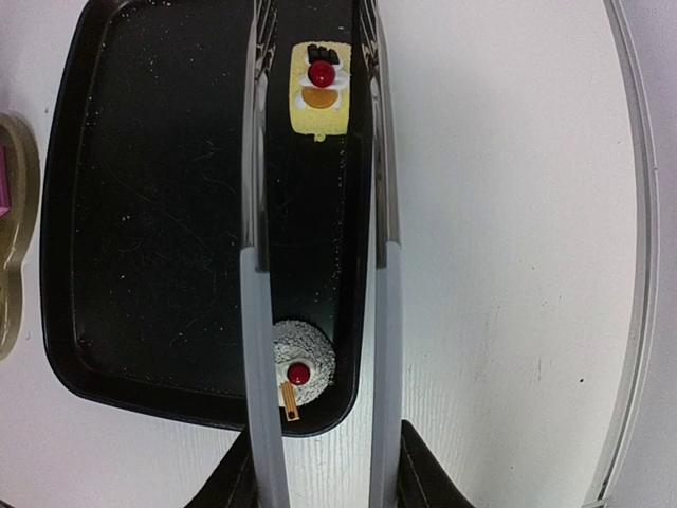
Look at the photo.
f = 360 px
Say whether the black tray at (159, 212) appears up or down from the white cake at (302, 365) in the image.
up

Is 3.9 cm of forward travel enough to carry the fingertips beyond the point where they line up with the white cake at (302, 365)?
No

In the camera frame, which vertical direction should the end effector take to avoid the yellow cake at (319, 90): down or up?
down

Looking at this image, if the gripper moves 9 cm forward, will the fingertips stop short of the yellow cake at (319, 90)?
Yes

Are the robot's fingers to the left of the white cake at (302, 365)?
No

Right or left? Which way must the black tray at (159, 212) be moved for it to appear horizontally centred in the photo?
right

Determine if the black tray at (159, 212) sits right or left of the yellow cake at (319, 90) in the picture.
left

